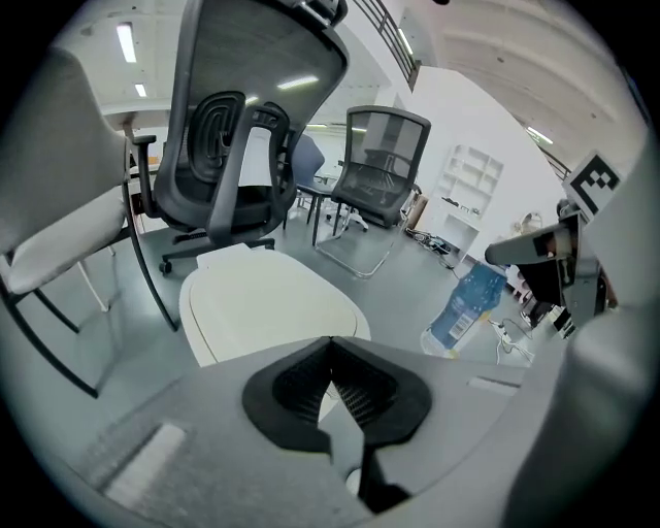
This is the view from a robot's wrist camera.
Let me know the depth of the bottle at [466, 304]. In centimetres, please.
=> 16.4 cm
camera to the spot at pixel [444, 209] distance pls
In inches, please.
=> 85.7 in
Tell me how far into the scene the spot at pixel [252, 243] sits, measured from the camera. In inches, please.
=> 33.3 in
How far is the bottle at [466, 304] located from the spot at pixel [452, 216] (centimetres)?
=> 303.6 cm
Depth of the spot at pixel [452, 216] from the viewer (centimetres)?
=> 227.9 cm
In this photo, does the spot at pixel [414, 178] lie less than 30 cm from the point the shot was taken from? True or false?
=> false
